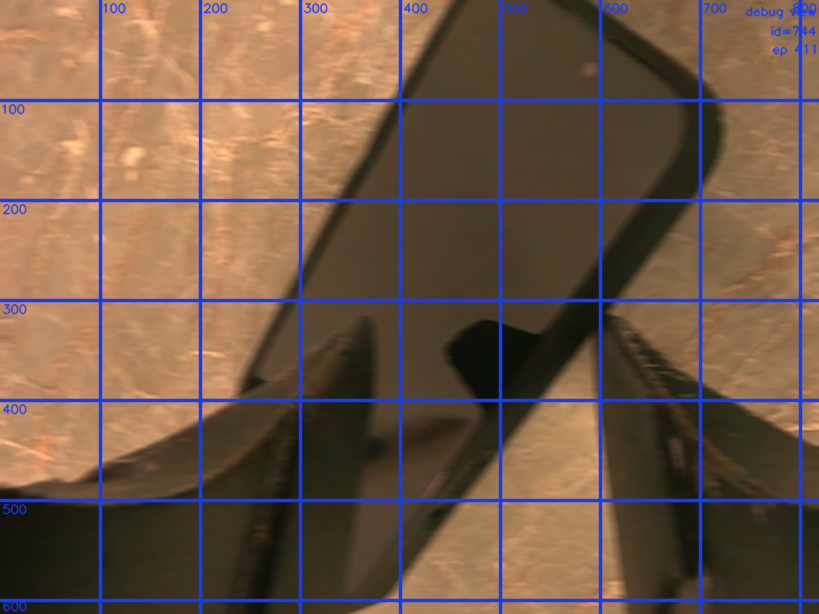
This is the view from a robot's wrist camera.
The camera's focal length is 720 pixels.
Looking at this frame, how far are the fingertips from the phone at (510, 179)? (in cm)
Roughly 3.7 centimetres.
